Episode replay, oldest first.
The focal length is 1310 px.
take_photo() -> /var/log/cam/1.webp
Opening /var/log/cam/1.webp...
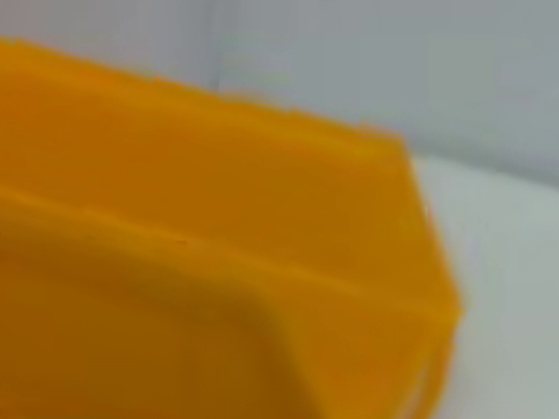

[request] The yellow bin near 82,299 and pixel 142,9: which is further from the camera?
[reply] pixel 142,9
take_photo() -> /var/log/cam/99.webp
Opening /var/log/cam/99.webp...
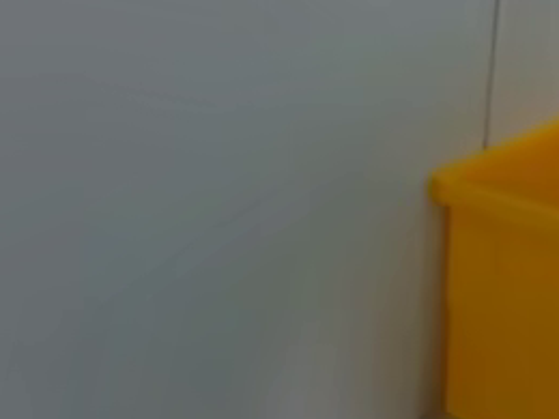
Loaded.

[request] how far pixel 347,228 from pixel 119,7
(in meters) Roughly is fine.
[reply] 0.15
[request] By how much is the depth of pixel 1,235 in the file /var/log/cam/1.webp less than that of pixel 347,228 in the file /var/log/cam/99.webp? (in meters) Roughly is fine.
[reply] 0.12
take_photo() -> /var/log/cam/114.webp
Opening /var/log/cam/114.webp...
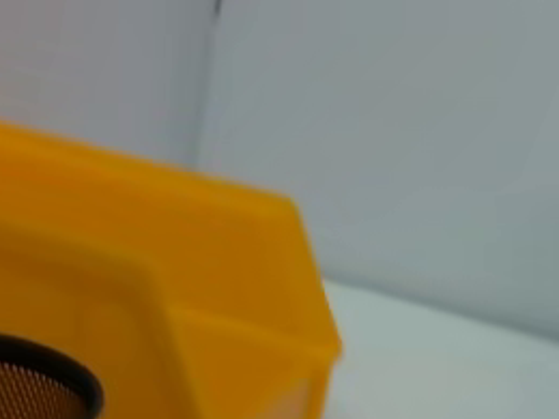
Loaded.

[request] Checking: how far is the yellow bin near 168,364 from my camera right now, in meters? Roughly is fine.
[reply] 0.45
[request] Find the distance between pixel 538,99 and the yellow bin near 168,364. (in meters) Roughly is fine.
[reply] 0.46
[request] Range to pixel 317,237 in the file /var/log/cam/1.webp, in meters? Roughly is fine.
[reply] 0.49
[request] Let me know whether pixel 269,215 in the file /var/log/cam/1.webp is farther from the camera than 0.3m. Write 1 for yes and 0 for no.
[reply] 1
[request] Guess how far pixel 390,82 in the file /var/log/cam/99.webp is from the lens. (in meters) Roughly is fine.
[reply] 0.50
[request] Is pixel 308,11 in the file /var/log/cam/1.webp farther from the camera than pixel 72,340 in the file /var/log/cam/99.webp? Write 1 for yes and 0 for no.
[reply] 1
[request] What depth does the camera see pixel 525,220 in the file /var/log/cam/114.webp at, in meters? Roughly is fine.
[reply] 0.86
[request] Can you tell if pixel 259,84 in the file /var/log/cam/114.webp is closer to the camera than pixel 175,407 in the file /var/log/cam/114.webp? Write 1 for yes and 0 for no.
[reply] 0
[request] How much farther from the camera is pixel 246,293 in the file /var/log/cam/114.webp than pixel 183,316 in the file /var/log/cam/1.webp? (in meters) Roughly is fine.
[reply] 0.21
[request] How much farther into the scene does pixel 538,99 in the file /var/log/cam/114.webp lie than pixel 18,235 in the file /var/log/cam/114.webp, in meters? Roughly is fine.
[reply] 0.38
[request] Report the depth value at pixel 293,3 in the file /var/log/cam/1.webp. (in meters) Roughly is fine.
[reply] 0.81
